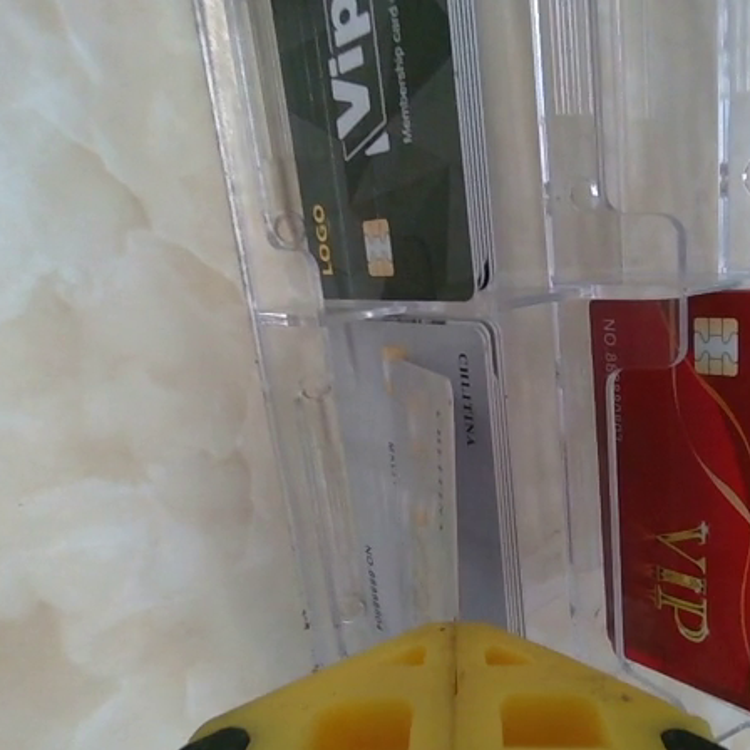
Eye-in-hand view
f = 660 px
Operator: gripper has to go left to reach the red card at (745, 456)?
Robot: No
